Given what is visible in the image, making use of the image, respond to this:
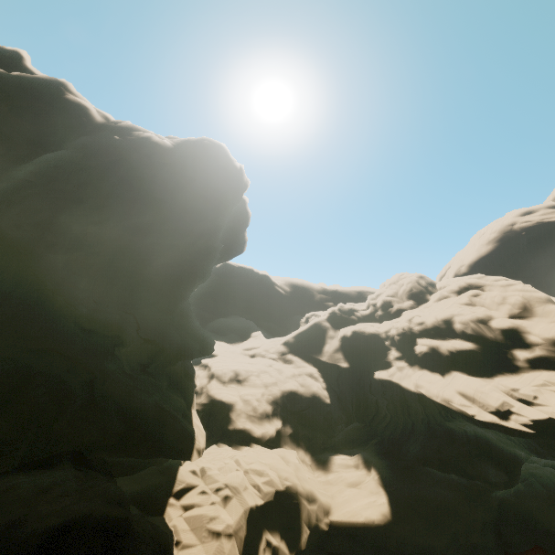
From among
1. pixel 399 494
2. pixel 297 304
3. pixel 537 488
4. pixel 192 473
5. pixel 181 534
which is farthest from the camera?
pixel 297 304

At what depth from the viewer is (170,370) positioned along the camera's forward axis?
17915 millimetres

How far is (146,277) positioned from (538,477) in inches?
1637

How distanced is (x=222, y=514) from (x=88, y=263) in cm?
1630

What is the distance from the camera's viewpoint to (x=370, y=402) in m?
32.8

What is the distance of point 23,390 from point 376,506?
24.0 m

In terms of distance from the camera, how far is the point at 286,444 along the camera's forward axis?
2615 centimetres

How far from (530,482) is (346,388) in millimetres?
18957

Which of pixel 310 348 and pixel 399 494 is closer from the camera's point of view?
pixel 399 494

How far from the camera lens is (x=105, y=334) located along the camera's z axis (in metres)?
15.1

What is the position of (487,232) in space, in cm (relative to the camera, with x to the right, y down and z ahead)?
(5299, -1124, 7331)

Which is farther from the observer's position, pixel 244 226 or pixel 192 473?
pixel 244 226

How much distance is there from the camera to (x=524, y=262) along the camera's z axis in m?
65.4

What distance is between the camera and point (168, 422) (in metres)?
14.5

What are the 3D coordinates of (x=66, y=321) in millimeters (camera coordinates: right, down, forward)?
(-10145, 2117, 14136)

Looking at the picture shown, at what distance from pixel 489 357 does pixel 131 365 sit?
88.6 ft

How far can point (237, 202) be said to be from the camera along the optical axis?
2807 cm

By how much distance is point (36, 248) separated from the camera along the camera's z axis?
49.0 ft

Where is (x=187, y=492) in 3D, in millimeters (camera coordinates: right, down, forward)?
(-5400, 12976, 17634)

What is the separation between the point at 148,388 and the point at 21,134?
1985cm

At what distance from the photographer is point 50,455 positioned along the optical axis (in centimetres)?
1154

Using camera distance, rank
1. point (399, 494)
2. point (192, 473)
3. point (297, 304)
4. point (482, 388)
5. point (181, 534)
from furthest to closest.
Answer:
point (297, 304) → point (399, 494) → point (482, 388) → point (192, 473) → point (181, 534)

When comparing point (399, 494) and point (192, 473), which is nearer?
point (192, 473)
